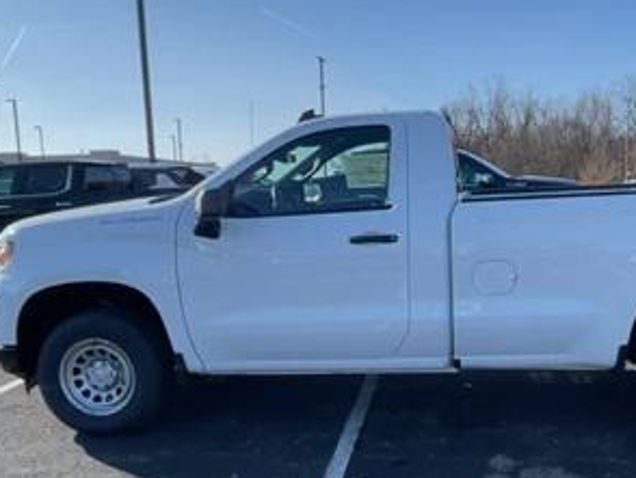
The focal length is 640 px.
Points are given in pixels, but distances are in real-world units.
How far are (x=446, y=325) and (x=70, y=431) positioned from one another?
284 cm

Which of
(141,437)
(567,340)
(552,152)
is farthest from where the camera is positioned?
(552,152)

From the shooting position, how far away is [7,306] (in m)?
4.58

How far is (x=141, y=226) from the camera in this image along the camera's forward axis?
4423mm

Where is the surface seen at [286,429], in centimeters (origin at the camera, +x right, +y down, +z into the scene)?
(-21, 135, 451)

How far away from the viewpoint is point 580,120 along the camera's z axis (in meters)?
40.7

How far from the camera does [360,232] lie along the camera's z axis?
4.07m

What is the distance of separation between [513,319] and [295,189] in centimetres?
166

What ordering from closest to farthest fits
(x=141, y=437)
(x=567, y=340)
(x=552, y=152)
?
(x=567, y=340), (x=141, y=437), (x=552, y=152)

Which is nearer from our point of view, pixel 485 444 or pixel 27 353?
pixel 485 444

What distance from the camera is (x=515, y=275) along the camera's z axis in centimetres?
387

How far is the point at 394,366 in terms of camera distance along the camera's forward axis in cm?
412

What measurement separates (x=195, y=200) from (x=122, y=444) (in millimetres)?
1749

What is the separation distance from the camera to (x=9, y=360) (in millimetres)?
4643

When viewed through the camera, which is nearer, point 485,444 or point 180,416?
point 485,444

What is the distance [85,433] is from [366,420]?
1.98 meters

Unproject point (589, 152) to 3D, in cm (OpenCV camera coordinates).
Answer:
(1698, -541, 3881)

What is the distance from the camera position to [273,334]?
13.8 feet

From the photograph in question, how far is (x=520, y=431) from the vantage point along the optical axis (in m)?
4.16

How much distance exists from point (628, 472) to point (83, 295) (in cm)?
372

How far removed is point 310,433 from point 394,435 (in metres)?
0.59

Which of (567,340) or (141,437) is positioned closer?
(567,340)

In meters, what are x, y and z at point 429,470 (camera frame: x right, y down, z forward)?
(0.67, 1.39, 3.71)
